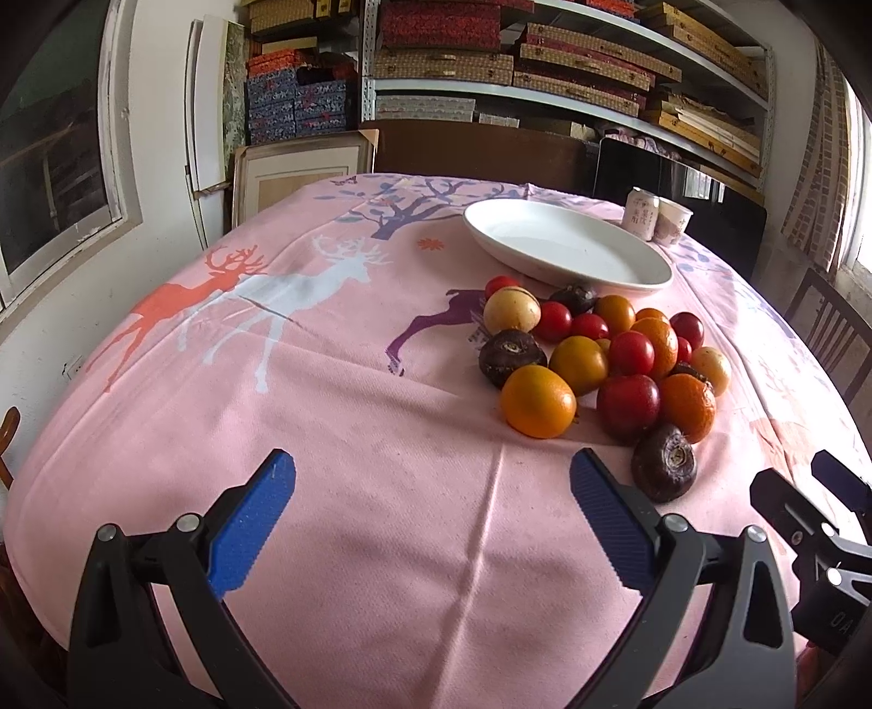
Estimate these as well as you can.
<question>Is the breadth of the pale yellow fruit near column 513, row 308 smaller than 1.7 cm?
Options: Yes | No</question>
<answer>No</answer>
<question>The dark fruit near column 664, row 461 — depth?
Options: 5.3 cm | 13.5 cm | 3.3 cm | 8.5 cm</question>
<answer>13.5 cm</answer>
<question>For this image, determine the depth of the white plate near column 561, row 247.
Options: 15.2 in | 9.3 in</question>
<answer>15.2 in</answer>
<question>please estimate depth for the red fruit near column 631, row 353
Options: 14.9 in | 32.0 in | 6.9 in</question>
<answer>6.9 in</answer>
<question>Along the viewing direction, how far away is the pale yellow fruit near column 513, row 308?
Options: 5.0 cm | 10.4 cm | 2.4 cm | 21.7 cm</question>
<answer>21.7 cm</answer>
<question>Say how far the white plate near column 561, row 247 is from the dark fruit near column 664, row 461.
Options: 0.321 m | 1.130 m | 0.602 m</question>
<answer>0.321 m</answer>
